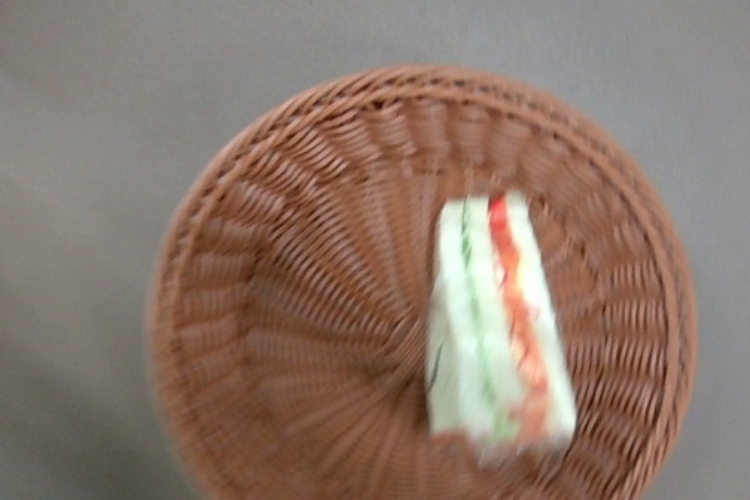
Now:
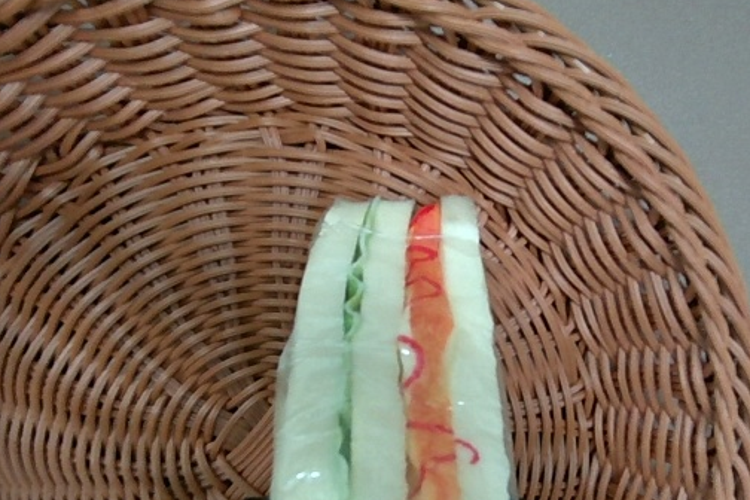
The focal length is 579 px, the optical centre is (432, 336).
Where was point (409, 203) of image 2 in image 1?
[487, 197]
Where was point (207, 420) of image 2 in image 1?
[381, 332]
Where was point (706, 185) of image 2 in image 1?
[663, 168]
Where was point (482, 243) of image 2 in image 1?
[530, 216]
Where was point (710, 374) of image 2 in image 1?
[660, 275]
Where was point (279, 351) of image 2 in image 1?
[417, 290]
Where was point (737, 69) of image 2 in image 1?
[674, 98]
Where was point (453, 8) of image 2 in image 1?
[505, 102]
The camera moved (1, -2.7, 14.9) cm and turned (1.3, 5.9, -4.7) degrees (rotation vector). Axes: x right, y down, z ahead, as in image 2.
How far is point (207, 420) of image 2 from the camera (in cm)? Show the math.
Same point in image 1: (381, 332)
Lens distortion: small
With the camera's turn undone = (381, 332) rotated by (-1.3, -5.9, 4.7) degrees = (320, 338)
Disparity in x = 320 - 207 = 113 px
Pixels from centre = 320 - 432 = -112 px
Depth = (focal length * move right - pixels from centre * move ahead) / disparity = (579 * 1 - (-112) * 14.9) / 113 = (579 - (-1668.8)) / 113 = 2247.8 / 113 = 19.9 cm
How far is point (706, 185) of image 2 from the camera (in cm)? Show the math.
Same point in image 1: (663, 168)
Lens distortion: small
With the camera's turn undone = (663, 168) rotated by (-1.3, -5.9, 4.7) degrees = (607, 204)
Disparity in x = 607 - 706 = -99 px
Pixels from centre = 607 - 432 = 175 px
Depth = (focal length * move right - pixels from centre * move ahead) / disparity = (579 * 1 - 175 * 14.9) / (-99) = (579 - 2607.5) / (-99) = -2028.5 / (-99) = 20.5 cm
